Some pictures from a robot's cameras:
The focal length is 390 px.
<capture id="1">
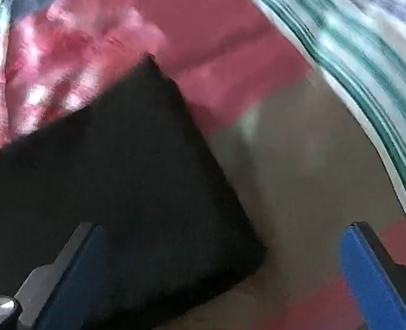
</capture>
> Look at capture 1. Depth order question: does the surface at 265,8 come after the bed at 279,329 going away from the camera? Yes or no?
Yes.
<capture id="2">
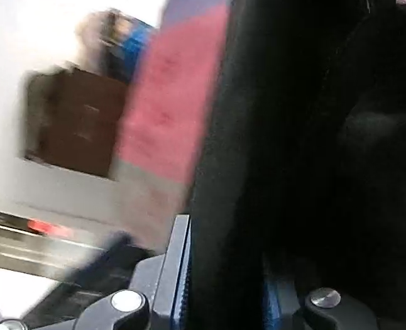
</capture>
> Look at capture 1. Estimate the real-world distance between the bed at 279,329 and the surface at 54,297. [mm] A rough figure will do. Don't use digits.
One hundred forty-nine millimetres.
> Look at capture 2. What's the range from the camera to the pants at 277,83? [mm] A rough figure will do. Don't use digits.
Ninety-eight millimetres.
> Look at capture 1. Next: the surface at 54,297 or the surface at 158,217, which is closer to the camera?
The surface at 54,297.
